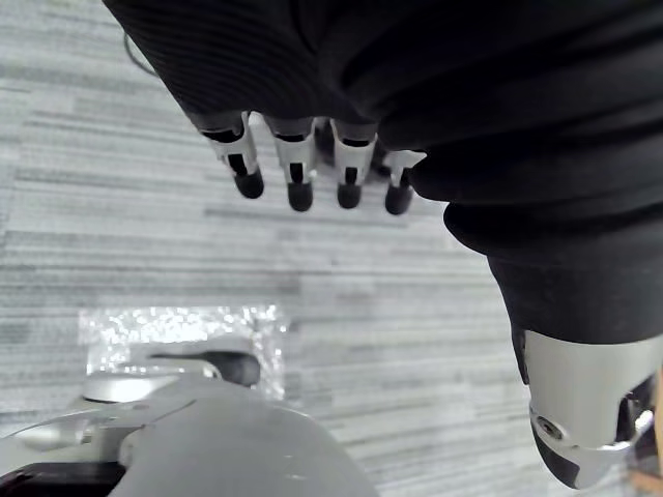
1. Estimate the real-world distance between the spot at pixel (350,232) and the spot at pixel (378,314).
0.184 meters.
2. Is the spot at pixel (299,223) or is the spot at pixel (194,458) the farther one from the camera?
The spot at pixel (299,223).
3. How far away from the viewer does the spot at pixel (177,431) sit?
0.179 meters.
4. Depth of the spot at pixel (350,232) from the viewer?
0.670 meters.
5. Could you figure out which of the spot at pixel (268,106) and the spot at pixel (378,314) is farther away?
The spot at pixel (378,314).
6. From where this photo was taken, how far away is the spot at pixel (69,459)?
0.198 meters.
